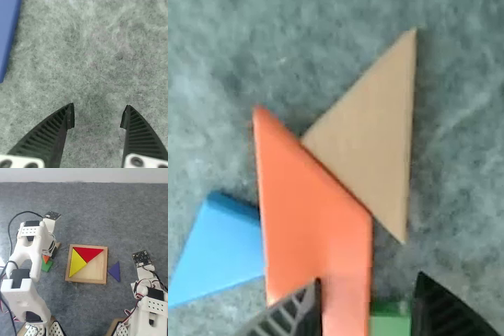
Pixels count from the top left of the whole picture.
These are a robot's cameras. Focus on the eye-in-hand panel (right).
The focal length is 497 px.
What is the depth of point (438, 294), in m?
0.114
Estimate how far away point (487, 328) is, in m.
0.103
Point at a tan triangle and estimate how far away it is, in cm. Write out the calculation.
Pixel: (373, 144)
Edges: (307, 130), (411, 136)
Apparent size = √((411 - 307)² + (136 - 130)²) = 104 px
Physical size ≈ 2.2 cm
Depth = focal length × physical size / apparent size = 497 × 2.2 / 104 = 10.5 cm
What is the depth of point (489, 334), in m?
0.101
